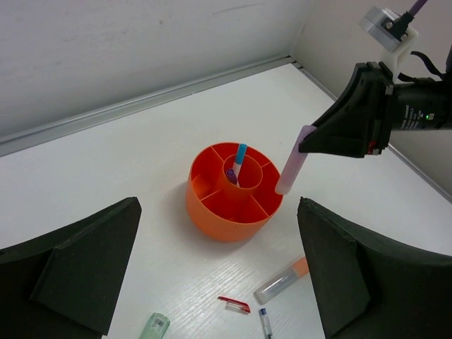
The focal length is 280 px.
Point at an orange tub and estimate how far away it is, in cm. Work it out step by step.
Position in the image: (229, 212)
Opposite edges: (198, 227), (262, 154)
Apparent size = sqrt((262 - 198)**2 + (227 - 154)**2) = 97 px
True size ~ 16.1 cm
Depth = focal length * true size / apparent size = 280 * 16.1 / 97 = 46.5 cm
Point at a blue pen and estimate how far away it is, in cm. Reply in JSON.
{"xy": [242, 147], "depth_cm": 41.0}
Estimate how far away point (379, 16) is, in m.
0.274
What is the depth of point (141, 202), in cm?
46.7
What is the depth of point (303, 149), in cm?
37.0
